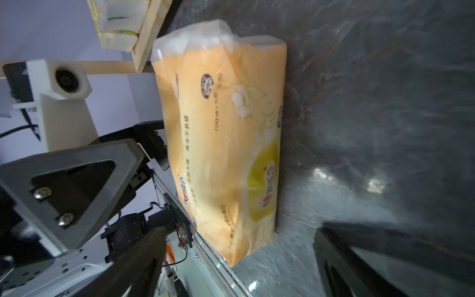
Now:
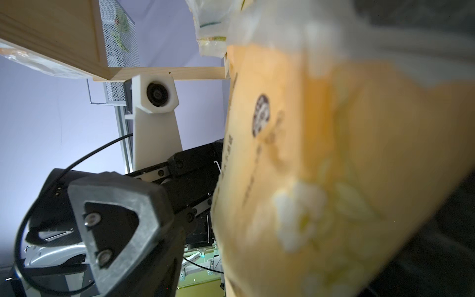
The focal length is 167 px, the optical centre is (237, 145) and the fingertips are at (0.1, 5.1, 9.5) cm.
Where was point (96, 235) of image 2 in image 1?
[53, 203]
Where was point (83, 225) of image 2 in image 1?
[33, 199]
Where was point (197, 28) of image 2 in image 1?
[101, 20]
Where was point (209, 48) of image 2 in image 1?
[115, 41]
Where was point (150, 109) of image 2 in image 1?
[62, 94]
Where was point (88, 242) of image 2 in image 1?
[42, 213]
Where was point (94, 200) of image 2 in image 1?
[48, 171]
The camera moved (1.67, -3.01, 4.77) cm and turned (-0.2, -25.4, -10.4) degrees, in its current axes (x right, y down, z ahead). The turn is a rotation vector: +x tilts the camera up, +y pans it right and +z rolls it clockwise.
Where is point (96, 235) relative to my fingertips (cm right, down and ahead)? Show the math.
In image 1: (53, 203)
Lens distortion: small
With the camera's turn undone = (53, 203) rotated by (0.2, 25.4, 10.4) degrees = (163, 167)
Shift in y = 167 − 235 = -68 px
Pixels from centre = 167 − 145 = 22 px
Depth = (focal length × move down − pixels from centre × move ahead) ÷ shift = (167 × (-3.01) − 22 × 4.77) ÷ (-68) = (-502.67 − 104.94) ÷ (-68) = -607.61 ÷ (-68) = 8.9 cm
Right of the camera ≈ -7.6 cm
Down from the camera ≈ 4.5 cm
From the fingertips = (right, down, depth) − fingertips = (-7.6, 4.5, 8.9) − (0.1, 5.1, 9.5) = (-7.7, -0.6, -0.6) cm
Would closing now pinch that exact spot? no
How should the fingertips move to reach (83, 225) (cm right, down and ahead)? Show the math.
In image 1: (33, 199)
Lens distortion: small
With the camera's turn undone = (33, 199) rotated by (0.2, 25.4, 10.4) degrees = (154, 161)
Shift in x = 154 − 83 = 71 px
Pixels from centre = 154 − 237 = -83 px
Depth = (focal length × move right − pixels from centre × move ahead) ÷ shift = (167 × 1.67 − (-83) × 4.77) ÷ 71 = (278.89 − (-395.91)) ÷ 71 = 674.8 ÷ 71 = 9.5 cm
Right of the camera ≈ -8.8 cm
Down from the camera ≈ 4.3 cm
From the fingertips = (right, down, depth) − fingertips = (-8.8, 4.3, 9.5) − (0.1, 5.1, 9.5) = (-8.9, -0.8, 0.0) cm
Would closing now pinch that exact spot? no
